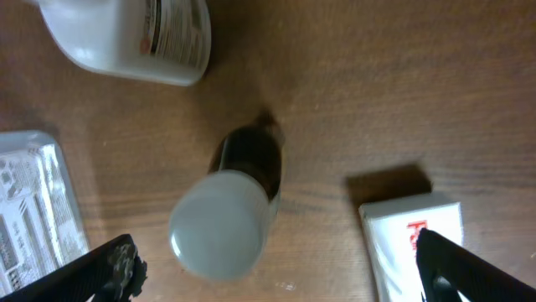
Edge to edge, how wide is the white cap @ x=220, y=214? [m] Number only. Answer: 0.029
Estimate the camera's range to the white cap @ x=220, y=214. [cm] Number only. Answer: 7.7
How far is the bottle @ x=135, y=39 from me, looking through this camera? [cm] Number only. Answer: 9.6
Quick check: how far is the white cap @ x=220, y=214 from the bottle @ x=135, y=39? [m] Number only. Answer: 0.070
